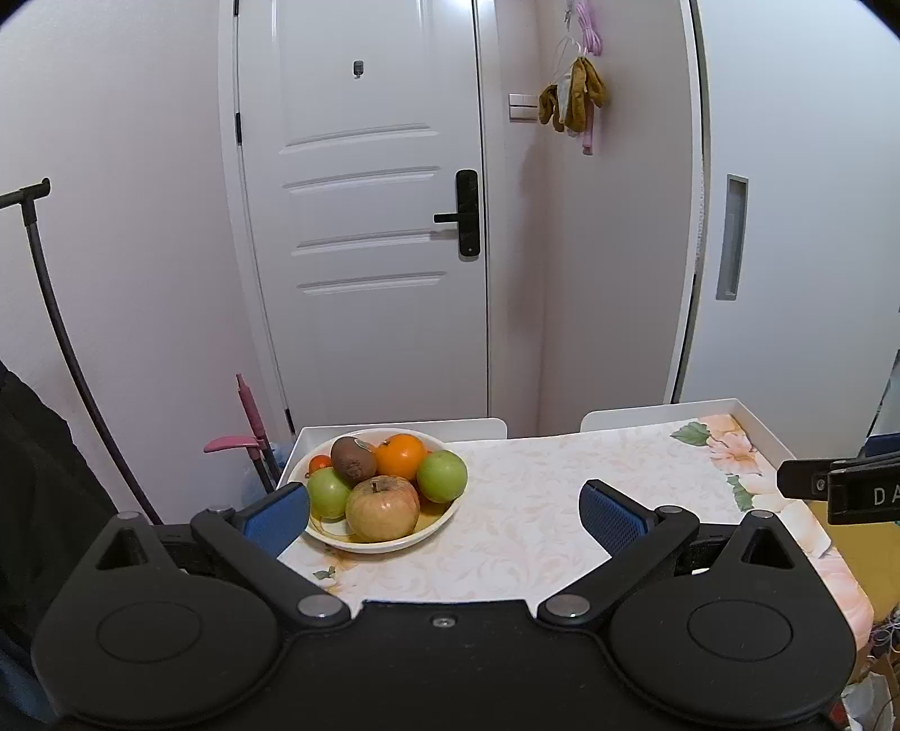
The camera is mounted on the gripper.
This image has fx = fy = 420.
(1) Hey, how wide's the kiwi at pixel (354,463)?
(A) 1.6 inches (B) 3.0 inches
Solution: A
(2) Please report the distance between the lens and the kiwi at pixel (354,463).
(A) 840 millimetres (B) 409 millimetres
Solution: B
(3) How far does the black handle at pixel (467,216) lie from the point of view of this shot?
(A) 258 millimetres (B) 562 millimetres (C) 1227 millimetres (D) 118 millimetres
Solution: C
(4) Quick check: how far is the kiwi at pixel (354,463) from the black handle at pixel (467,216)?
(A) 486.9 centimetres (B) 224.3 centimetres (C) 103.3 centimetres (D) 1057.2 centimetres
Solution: C
